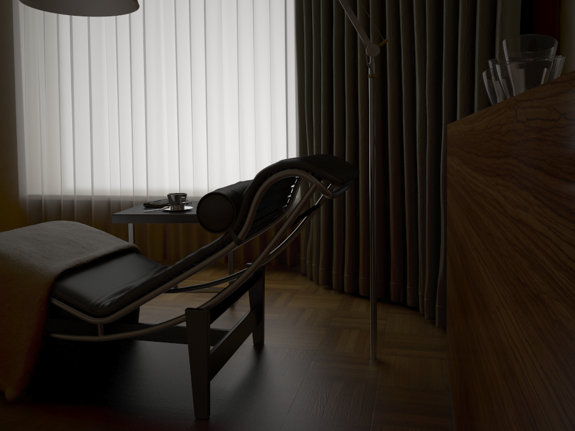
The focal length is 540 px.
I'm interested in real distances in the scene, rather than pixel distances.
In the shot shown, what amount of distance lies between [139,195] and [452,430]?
2.68 meters

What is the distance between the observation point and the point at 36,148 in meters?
3.87

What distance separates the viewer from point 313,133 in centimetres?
317

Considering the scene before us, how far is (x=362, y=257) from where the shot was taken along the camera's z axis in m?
2.88

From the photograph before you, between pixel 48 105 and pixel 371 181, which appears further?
pixel 48 105

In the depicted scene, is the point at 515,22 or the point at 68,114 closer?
the point at 515,22

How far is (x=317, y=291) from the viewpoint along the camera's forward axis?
10.1ft

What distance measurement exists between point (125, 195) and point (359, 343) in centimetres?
213

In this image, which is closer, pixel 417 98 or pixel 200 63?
pixel 417 98

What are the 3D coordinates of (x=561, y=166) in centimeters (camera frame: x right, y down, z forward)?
(19, -3, 37)

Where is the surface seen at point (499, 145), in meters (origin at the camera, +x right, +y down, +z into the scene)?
(0.26, -0.08, 0.65)

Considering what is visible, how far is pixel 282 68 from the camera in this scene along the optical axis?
338 cm

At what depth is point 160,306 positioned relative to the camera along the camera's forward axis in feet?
9.28

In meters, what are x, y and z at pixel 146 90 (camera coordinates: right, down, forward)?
(-0.96, -0.85, 3.57)

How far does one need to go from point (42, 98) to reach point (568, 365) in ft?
13.3

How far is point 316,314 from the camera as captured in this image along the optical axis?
8.79 ft

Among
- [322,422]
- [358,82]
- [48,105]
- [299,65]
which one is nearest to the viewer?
[322,422]

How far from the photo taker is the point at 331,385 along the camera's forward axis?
1924mm

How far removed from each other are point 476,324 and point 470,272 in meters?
0.12

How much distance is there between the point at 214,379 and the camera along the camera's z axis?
1.98 meters

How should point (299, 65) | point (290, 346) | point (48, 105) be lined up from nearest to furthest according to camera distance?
point (290, 346)
point (299, 65)
point (48, 105)

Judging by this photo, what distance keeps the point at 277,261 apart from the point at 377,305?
3.00 ft

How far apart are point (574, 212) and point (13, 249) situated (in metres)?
1.95
